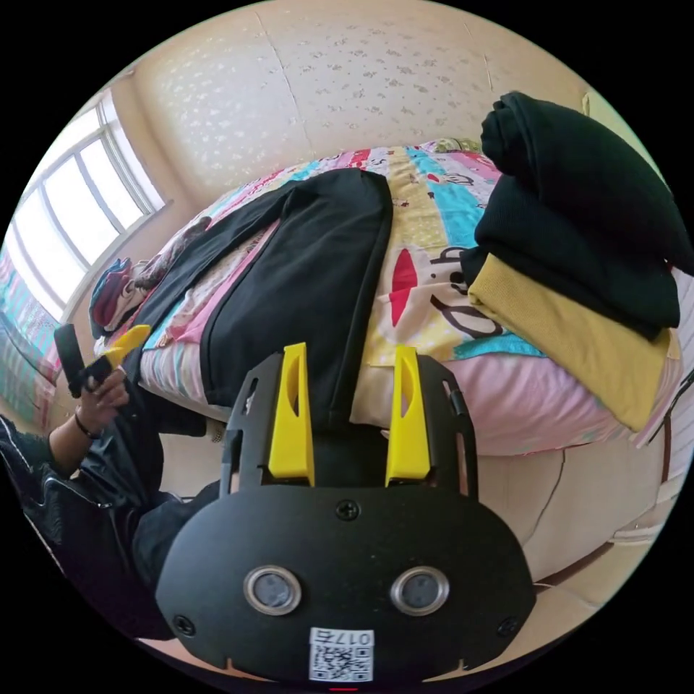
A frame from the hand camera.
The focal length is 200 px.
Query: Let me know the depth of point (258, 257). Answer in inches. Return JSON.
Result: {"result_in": 13}
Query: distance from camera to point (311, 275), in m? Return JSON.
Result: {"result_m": 0.25}
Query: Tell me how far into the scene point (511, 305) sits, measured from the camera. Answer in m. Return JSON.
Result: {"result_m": 0.14}
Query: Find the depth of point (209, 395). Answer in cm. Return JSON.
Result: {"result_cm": 22}
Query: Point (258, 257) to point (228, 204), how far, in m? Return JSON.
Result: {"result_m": 1.03}
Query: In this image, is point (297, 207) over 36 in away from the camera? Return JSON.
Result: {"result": false}
